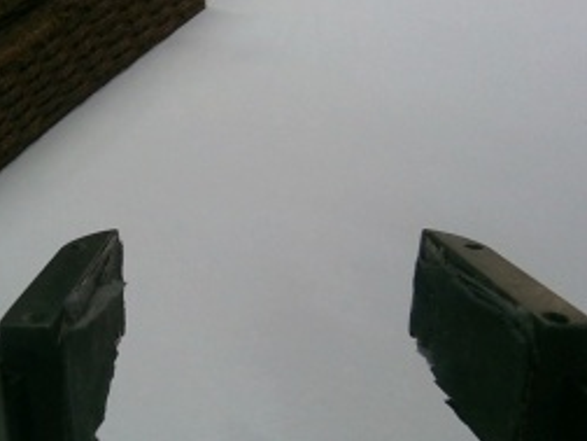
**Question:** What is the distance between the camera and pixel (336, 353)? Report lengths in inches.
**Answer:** 9 in

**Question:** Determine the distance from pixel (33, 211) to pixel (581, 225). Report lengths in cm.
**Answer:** 32 cm

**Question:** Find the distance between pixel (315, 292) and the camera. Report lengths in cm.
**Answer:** 24 cm

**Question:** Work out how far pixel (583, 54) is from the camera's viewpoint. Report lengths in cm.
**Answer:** 32 cm

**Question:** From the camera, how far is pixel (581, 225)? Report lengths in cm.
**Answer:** 24 cm

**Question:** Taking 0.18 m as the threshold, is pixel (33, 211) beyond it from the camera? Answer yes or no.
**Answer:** yes

